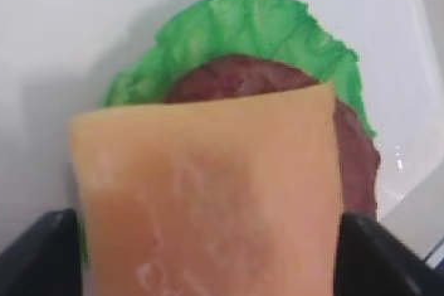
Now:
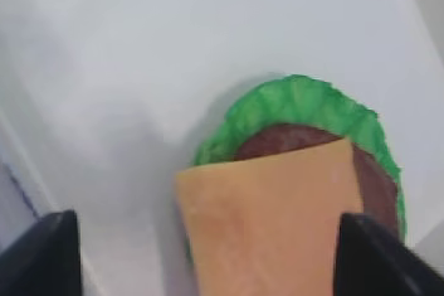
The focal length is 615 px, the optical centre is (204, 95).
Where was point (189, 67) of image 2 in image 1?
out of view
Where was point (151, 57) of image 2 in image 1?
out of view
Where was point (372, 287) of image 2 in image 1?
on the gripper
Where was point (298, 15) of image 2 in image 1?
out of view
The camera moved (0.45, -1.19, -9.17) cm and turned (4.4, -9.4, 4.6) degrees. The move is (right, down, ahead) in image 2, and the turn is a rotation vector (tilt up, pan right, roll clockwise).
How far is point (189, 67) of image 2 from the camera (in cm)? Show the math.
In image 1: out of view, so can't triangulate
Depth ≈ 28.1 cm
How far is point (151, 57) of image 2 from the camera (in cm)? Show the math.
In image 1: out of view, so can't triangulate
Depth ≈ 27.3 cm
